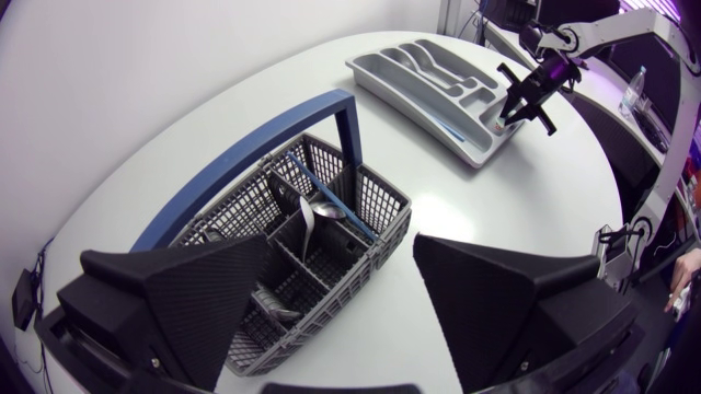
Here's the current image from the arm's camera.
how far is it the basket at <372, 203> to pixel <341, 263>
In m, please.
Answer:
~0.084 m.
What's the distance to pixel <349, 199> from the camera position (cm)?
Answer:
~29.2 cm.
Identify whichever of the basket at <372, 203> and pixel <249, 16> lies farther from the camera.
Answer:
Pixel <249, 16>.
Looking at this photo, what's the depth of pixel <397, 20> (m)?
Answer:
~0.880 m.
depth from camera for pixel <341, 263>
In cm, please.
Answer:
~28.8 cm.
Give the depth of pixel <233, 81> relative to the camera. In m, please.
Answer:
~0.597 m.
